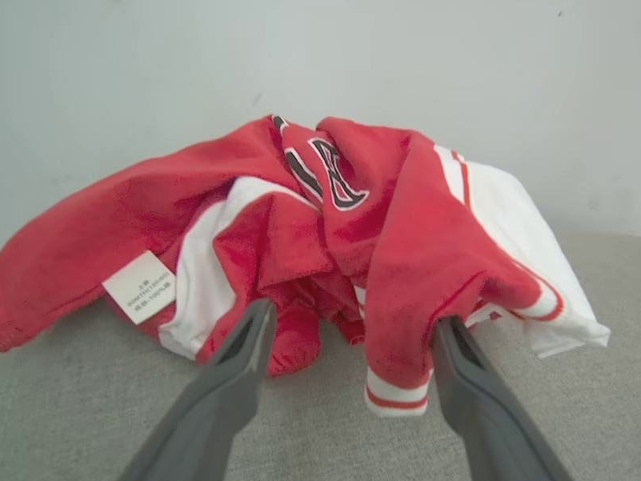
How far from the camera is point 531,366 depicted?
20.8 cm

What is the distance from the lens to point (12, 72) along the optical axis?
44.0cm

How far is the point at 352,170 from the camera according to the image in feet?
0.634

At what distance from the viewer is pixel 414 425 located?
170mm

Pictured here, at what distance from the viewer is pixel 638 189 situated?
75.1 cm

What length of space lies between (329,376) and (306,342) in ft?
0.092

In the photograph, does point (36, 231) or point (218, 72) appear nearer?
point (36, 231)

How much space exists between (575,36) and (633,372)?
1.672 feet

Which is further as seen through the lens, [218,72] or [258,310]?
[218,72]

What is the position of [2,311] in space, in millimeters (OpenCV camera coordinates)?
(-139, 31, 176)

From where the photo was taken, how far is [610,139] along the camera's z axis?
2.151 feet

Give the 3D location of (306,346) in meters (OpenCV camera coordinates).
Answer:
(-0.007, 0.047, 0.170)

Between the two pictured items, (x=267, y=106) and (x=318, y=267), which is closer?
(x=318, y=267)

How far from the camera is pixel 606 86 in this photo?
589 mm

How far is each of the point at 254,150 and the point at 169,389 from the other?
0.119m

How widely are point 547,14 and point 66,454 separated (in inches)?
25.77

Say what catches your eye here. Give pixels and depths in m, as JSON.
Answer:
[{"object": "white tag", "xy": [140, 286], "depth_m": 0.180}, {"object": "clothing", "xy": [341, 232], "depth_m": 0.158}]

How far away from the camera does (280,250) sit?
0.507 feet
